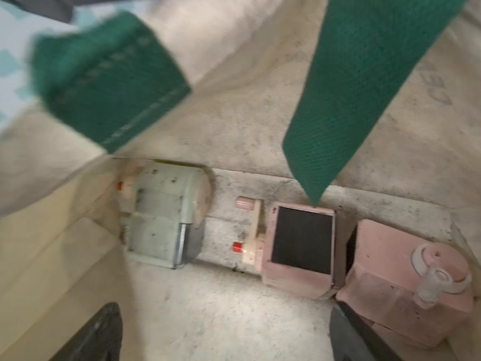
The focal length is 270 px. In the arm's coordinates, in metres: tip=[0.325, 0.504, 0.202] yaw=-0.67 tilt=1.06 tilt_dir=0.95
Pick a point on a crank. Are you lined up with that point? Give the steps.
Crank: pixel (408, 283)
Where the gripper would land if it went straight down: (246, 352)
Error right in the image ≈ 0.117 m
Error up in the image ≈ 0.036 m
Image right, in the arm's axes = (cos(yaw), sin(yaw)) = (cos(-0.67), sin(-0.67)) = (0.784, -0.621)
Image up, in the arm's axes = (-sin(yaw), cos(yaw)) = (0.621, 0.784)
Move = error right × image right + error up × image up = 0.117 × (0.784, -0.621) + 0.036 × (0.621, 0.784) = (0.114, -0.044) m
Target = tip + move = (0.325, 0.504) + (0.114, -0.044) = (0.439, 0.460) m
Length of the move = √(0.114² + (-0.044)²) = 0.122 m
Lined up (within 0.02 m)? 0.122 ≥ 0.02, so no
